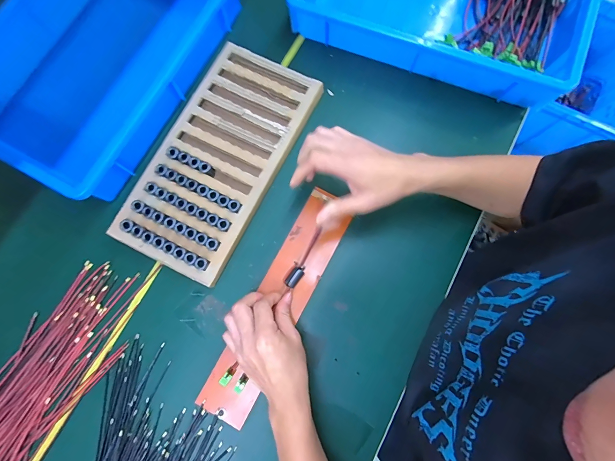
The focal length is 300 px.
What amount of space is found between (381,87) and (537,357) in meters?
0.442

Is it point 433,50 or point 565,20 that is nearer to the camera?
point 433,50

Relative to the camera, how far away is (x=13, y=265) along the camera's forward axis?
0.494m

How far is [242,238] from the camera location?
1.485 ft

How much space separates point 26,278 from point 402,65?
70.8 centimetres

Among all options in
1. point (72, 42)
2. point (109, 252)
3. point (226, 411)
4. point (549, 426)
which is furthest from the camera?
point (72, 42)

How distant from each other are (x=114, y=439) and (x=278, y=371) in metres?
0.255

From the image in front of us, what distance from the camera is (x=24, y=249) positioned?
1.623 feet

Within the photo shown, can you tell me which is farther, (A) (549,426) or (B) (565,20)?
(B) (565,20)

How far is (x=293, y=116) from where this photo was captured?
1.550 feet

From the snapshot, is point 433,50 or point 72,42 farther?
point 72,42

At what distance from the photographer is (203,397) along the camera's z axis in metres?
0.410

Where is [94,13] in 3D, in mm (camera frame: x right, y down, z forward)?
(-387, -394, 546)

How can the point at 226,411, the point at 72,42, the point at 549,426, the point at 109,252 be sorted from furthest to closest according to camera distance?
the point at 72,42 > the point at 109,252 > the point at 226,411 > the point at 549,426

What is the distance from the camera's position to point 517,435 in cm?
21.7

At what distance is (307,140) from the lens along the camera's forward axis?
0.365 meters

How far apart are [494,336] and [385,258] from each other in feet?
0.623

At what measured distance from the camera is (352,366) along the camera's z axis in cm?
42.6

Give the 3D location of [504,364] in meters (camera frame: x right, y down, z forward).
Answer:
(0.171, 0.116, 0.261)

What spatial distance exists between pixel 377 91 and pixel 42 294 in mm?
651

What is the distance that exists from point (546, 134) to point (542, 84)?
56.3cm

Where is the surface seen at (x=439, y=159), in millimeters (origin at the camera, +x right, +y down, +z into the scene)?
(166, -90, 380)

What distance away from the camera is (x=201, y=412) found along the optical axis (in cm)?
41.2
